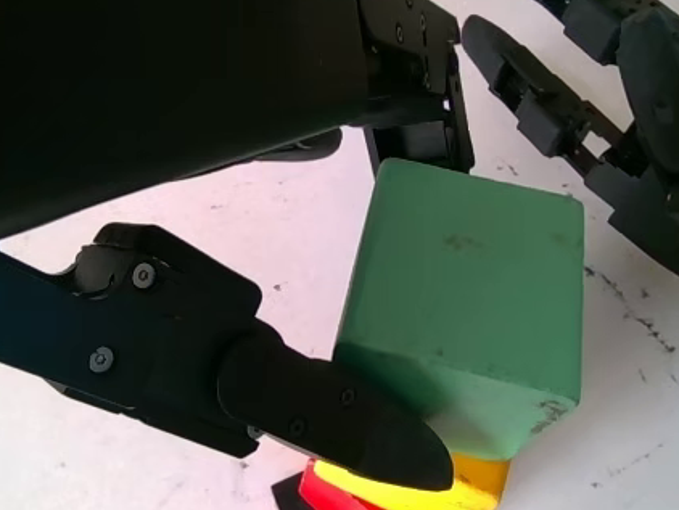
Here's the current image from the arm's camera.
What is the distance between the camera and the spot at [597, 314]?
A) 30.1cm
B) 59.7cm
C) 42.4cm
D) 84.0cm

A

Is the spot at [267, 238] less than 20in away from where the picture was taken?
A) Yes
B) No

A

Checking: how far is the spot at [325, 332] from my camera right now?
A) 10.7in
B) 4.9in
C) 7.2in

A

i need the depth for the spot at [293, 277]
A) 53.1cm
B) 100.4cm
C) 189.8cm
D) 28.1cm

D

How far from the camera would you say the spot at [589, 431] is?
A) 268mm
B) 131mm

A

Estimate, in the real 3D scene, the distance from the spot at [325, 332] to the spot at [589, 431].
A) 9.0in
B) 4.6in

B

